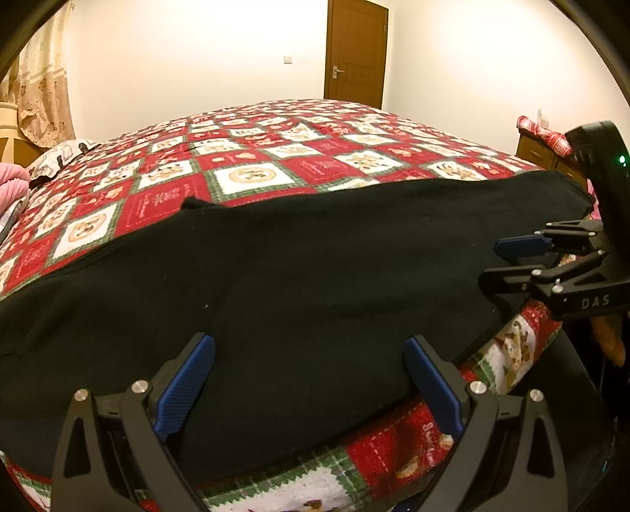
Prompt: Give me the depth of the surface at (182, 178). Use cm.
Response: 24

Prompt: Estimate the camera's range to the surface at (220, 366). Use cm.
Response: 10

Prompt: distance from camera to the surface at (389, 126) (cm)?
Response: 59

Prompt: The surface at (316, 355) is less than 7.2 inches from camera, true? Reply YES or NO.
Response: YES

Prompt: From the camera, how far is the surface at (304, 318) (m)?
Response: 0.12

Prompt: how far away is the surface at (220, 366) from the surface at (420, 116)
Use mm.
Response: 3058

